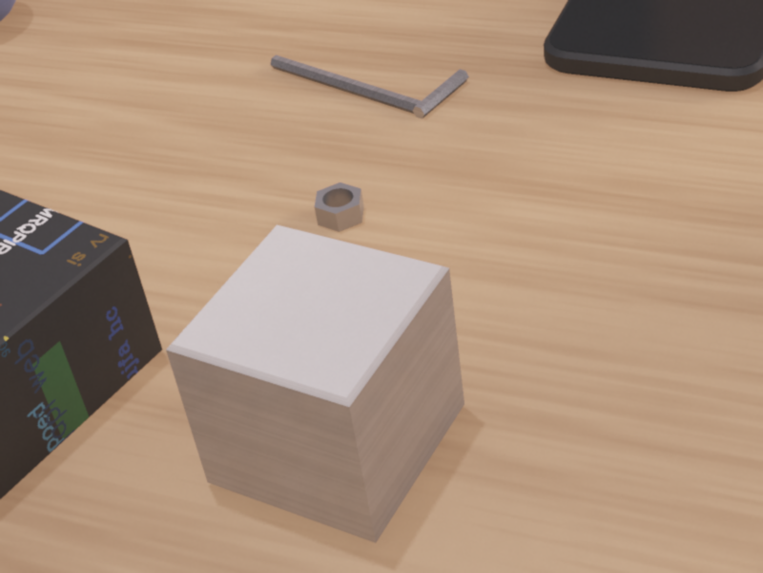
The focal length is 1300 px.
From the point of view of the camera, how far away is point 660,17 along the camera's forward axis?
41.8 cm

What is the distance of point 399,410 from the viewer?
0.902ft

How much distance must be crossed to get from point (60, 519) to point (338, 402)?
0.084m

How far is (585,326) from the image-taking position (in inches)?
12.82

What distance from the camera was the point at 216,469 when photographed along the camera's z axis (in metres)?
0.294

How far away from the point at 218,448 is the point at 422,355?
0.050 metres

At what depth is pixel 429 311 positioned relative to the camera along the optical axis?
27.7cm

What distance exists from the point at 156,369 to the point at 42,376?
0.120 ft

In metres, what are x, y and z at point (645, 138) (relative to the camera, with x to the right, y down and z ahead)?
(0.078, -0.043, 0.383)

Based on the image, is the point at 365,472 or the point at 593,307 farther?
the point at 593,307

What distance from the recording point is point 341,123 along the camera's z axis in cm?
40.9

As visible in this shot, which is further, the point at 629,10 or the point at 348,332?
the point at 629,10

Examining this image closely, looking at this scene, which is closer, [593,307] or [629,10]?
[593,307]

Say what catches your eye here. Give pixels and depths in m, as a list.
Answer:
- nut (339, 206): 0.375 m

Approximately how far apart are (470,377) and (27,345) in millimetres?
105

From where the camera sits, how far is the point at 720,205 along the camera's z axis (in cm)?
35.5

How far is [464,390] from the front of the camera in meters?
0.314

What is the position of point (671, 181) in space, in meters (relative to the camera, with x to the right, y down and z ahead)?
(0.082, -0.029, 0.366)
